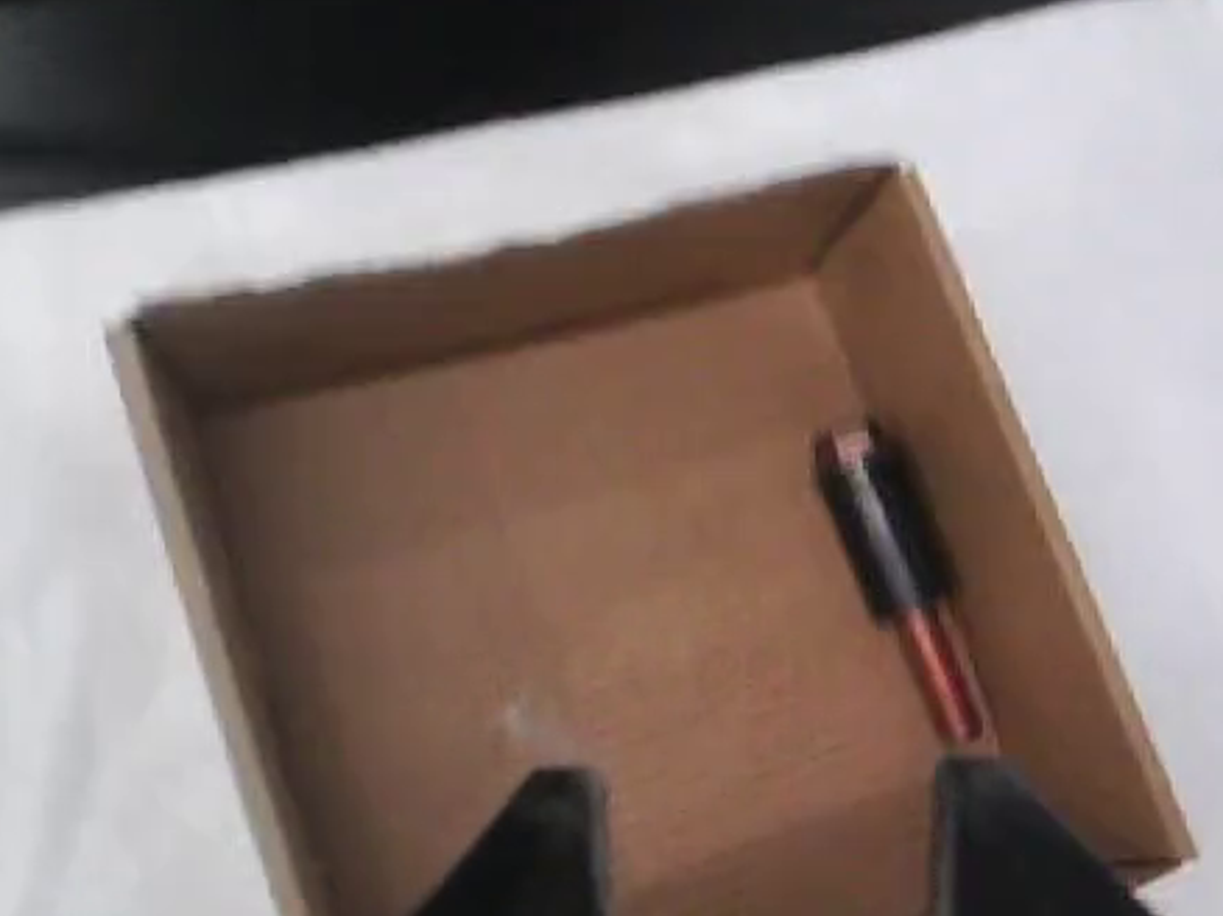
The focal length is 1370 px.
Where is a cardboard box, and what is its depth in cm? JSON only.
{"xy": [492, 515], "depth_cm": 28.1}
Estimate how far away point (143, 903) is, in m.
0.247
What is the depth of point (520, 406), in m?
0.289
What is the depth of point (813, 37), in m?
0.332
